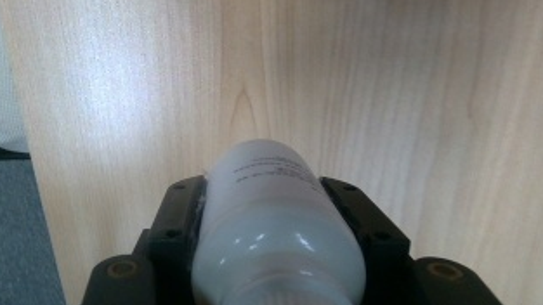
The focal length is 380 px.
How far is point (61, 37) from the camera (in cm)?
19.8
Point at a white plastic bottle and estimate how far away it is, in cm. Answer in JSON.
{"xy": [278, 262], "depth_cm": 6.7}
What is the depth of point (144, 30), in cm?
19.6
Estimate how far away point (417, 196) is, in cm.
23.3
